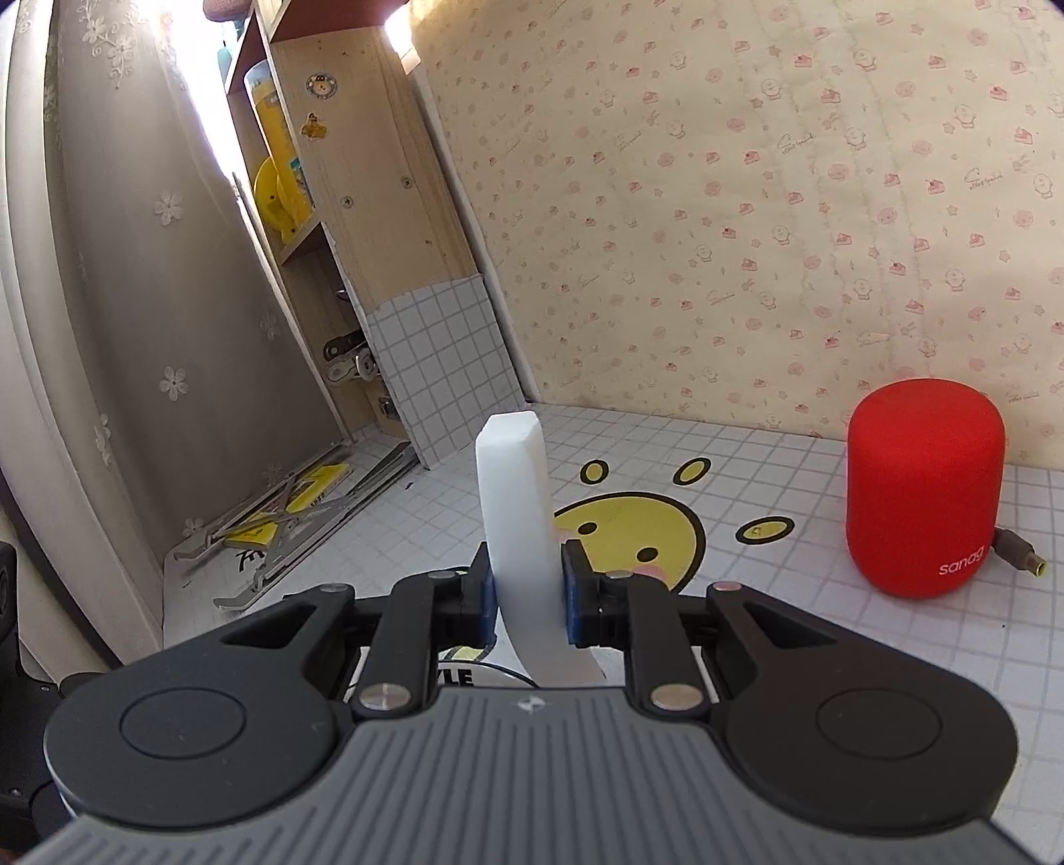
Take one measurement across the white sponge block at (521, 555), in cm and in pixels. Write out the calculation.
Real size ≈ 1.6 cm
Endpoints: (490, 563), (560, 546)
Size in pixels = sqrt((560 - 490)^2 + (563 - 546)^2) = 72 px
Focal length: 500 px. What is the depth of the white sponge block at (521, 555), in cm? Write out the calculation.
Depth = focal length * real size / size in pixels = 500 * 1.6 / 72 = 11.1 cm
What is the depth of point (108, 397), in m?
0.401
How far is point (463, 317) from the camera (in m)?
0.474
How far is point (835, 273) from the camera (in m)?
0.242
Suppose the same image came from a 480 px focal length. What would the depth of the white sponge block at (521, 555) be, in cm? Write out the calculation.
Depth = focal length * real size / size in pixels = 480 * 1.6 / 72 = 10.7 cm
